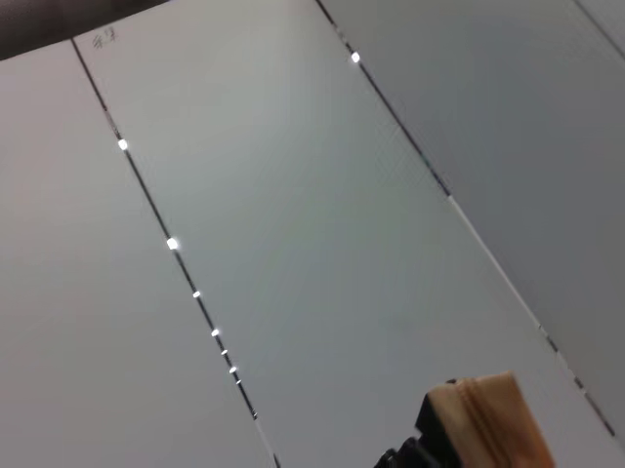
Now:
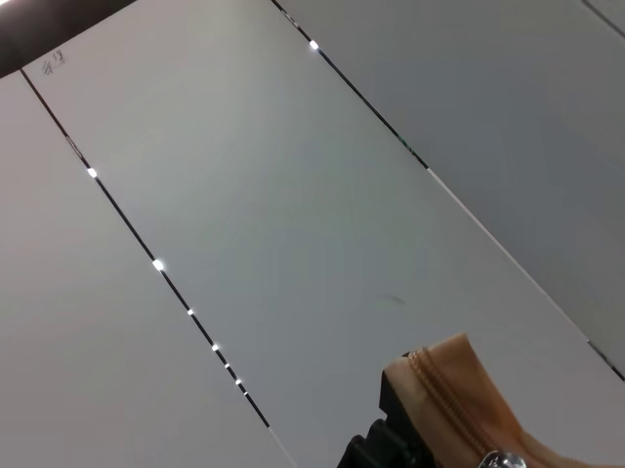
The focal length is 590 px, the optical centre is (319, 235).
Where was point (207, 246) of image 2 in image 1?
[223, 235]
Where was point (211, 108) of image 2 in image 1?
[247, 103]
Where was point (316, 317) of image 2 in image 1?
[318, 320]
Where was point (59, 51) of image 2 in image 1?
[111, 27]
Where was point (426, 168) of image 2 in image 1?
[448, 195]
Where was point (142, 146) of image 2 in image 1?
[175, 130]
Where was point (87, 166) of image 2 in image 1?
[119, 138]
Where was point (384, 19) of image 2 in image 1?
[428, 43]
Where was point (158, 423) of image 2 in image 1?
[150, 398]
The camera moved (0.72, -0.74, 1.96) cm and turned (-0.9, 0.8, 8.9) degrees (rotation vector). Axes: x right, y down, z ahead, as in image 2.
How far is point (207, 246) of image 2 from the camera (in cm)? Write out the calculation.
Same point in image 1: (223, 235)
Lens distortion: small
Corrected for the turn = (223, 235) rotated by (0.9, -0.8, -8.9) degrees = (215, 241)
Disparity in x = 215 - 207 = 8 px, too small to triangulate
Depth ~ 87.8 cm
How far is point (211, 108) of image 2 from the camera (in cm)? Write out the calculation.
Same point in image 1: (247, 103)
Lens distortion: small
Corrected for the turn = (247, 103) rotated by (0.9, -0.8, -8.9) degrees = (218, 106)
Disparity in x = 218 - 211 = 7 px, too small to triangulate
Depth ~ 97.1 cm
